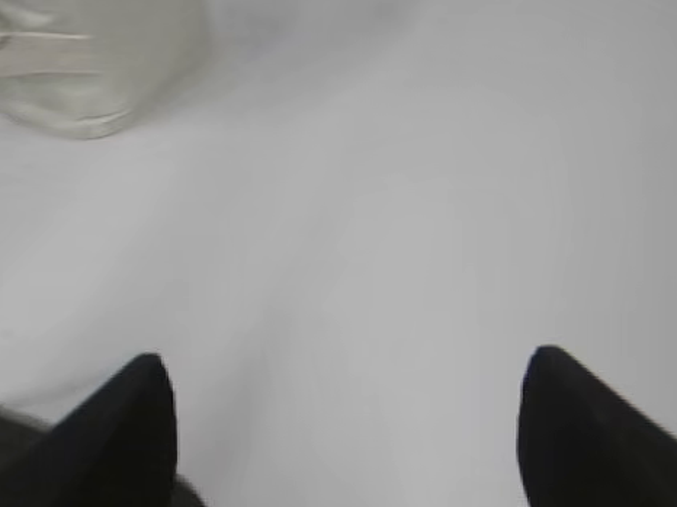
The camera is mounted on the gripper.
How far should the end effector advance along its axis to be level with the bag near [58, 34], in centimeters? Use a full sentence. The fingertips would draw even with the bag near [58, 34] after a forward move of 28.9 centimeters.
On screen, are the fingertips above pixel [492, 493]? Yes.
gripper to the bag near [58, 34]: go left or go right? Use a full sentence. The side of the gripper that the bag near [58, 34] is on is the left.
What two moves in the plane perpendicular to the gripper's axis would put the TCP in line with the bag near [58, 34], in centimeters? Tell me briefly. It's 14.5 centimeters left and 2.7 centimeters up.
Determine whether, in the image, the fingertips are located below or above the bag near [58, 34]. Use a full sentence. In the image, the fingertips are below the bag near [58, 34].
